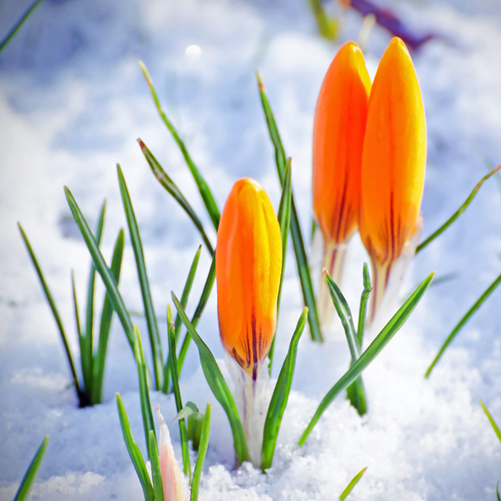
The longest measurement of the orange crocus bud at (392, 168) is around 53 millimeters.
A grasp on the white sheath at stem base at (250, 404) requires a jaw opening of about 6 millimeters.
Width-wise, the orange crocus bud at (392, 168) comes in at 12 millimeters.
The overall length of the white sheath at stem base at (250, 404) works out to 23 millimeters.
